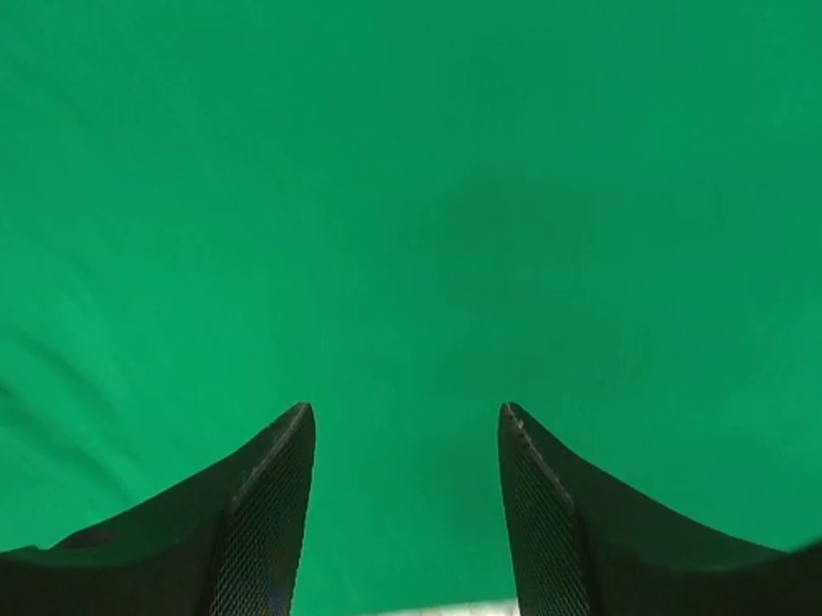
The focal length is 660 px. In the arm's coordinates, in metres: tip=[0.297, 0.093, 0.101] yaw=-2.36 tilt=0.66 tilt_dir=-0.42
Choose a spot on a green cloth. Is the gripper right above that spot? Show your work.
Green cloth: at (606, 176)
Going straight down, the gripper lands at: (479, 317)
Offset right in the picture ≈ 0.041 m
Offset up in the picture ≈ 0.051 m
Picture right, in the arm's axes = (cos(yaw), sin(yaw)) = (cos(-2.36), sin(-2.36)) = (-0.710, -0.704)
Picture up, in the arm's axes = (-sin(yaw), cos(yaw)) = (0.704, -0.710)
Move = offset right × picture right + offset up × picture up = 0.041 × (-0.710, -0.704) + 0.051 × (0.704, -0.710) = (0.007, -0.065) m
Goal = tip + move = (0.297, 0.093) + (0.007, -0.065) = (0.304, 0.028) m
Distance to move = √(0.007² + (-0.065)²) = 0.065 m
Lined up (within 0.02 m)? 0.065 ≥ 0.02, so no
